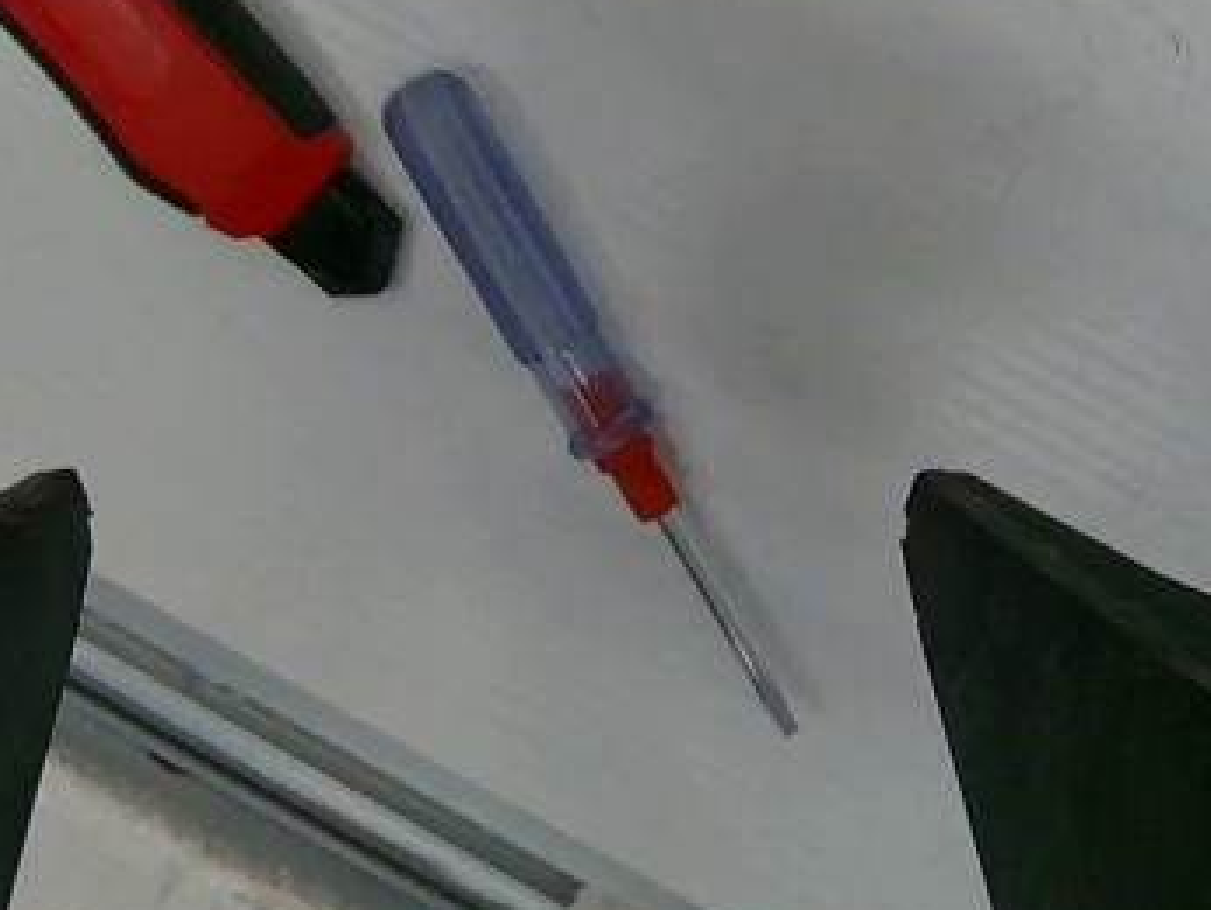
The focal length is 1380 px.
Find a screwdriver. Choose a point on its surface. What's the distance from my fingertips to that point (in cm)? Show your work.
Where the fingertips would meet: at (488, 513), depth ≈ 14.9 cm
Screwdriver: at (477, 197), depth ≈ 22.6 cm
Ahead = object depth - fingertip depth = 22.6 - 14.9 = 7.7 cm
Right of the fingertips ≈ -0.3 cm
Down from the fingertips ≈ -3.9 cm
Total distance = √(ahead² + right² + down²) = √(7.7² + (-0.3)² + (-3.9)²) = 8.6 cm
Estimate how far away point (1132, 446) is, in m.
0.222
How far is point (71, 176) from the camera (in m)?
0.252
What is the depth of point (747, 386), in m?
0.234
